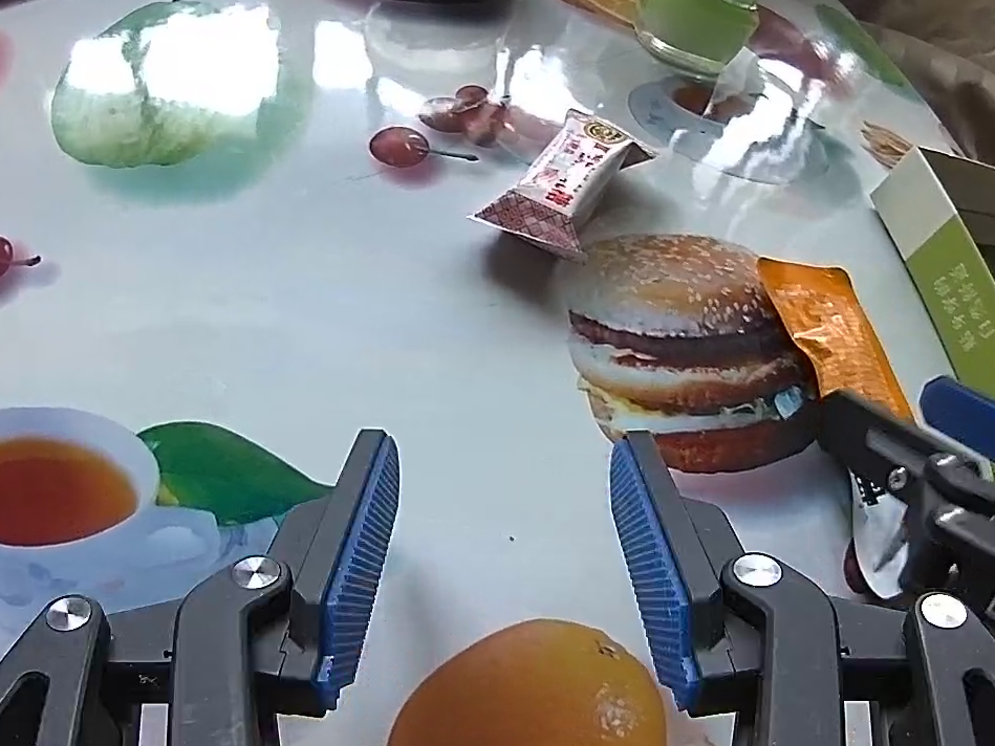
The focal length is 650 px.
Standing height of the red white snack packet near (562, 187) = 0.02 m.
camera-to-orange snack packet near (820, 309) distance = 0.20 m.
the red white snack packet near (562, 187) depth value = 0.18 m.
